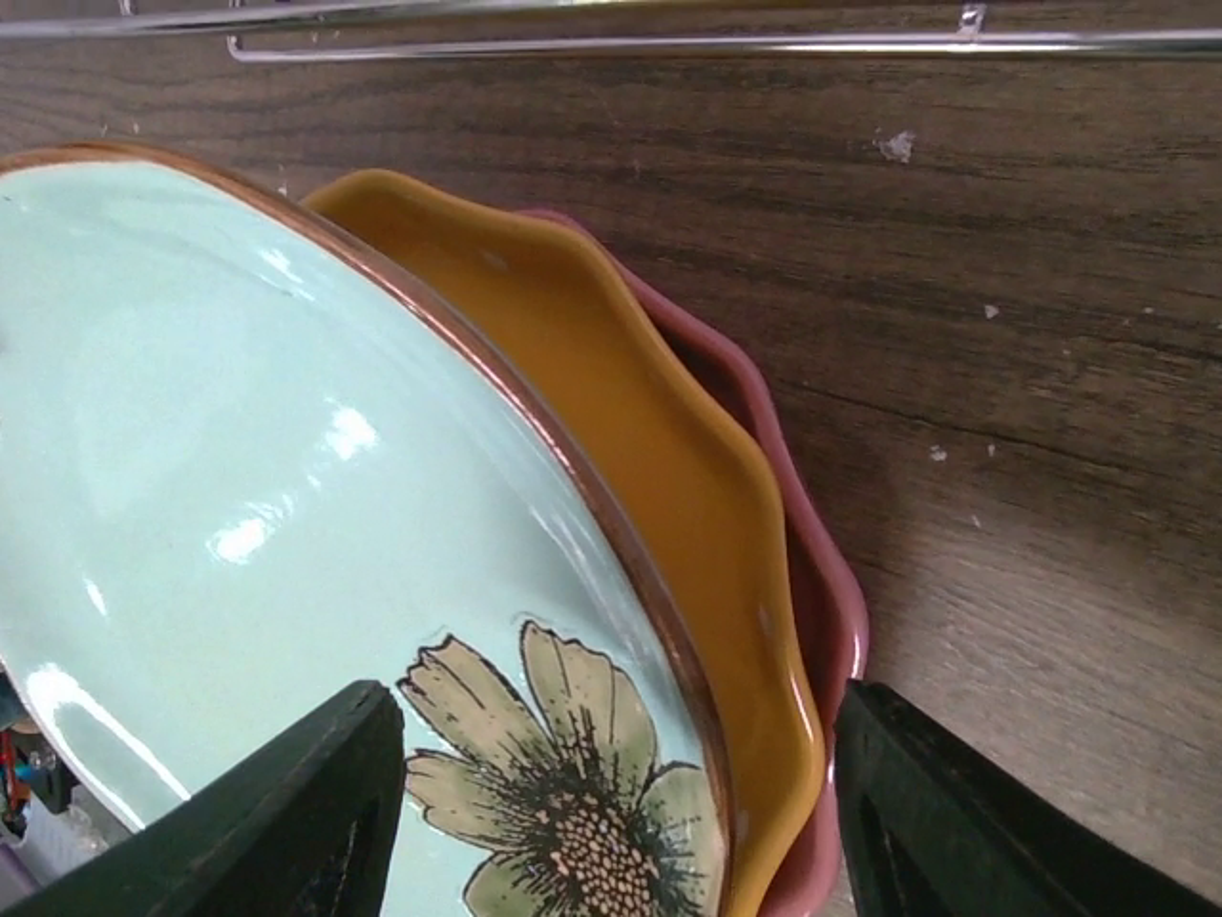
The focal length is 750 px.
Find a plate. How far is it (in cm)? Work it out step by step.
Pixel: (541, 291)
Edges: (457, 199), (814, 800)
Span in pixels = sqrt((814 - 457)^2 + (800 - 199)^2) = 699 px
Actual span ≈ 12.7 cm
Depth = focal length * actual span / span in pixels = 750 * 12.7 / 699 = 13.6 cm
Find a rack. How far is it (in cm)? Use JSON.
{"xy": [965, 33], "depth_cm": 13.0}
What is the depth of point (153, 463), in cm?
15.3
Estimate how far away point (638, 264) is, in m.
0.17
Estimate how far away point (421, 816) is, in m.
0.16
